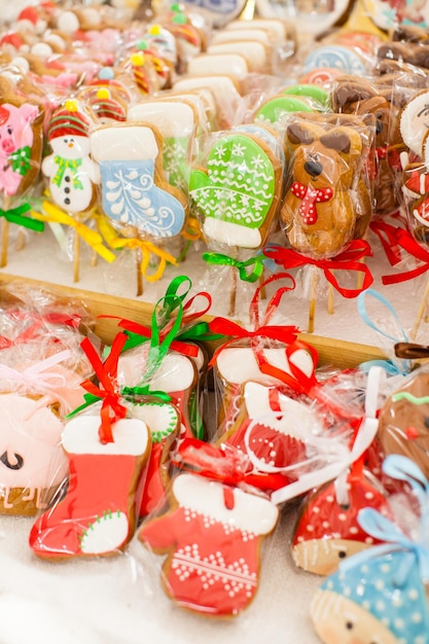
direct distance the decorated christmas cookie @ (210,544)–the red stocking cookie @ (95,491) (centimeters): 8.7
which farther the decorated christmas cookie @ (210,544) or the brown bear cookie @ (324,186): brown bear cookie
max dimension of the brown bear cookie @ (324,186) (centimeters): 9.6
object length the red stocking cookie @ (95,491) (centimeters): 9.7
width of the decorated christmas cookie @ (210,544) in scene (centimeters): 8.2
